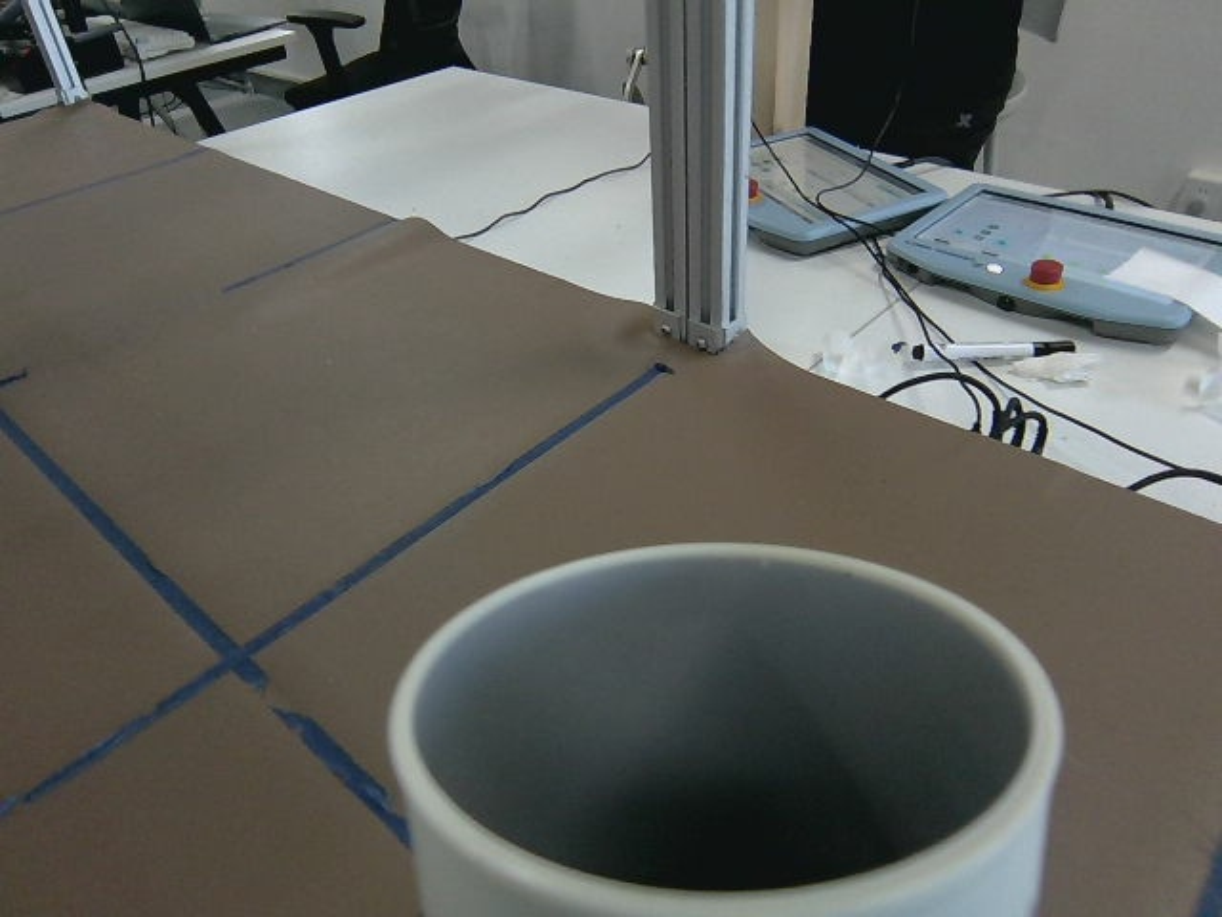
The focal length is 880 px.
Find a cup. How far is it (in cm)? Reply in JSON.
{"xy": [676, 730], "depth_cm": 15.8}
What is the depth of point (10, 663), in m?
0.456
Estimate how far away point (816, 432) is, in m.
0.570
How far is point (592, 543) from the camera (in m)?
0.502
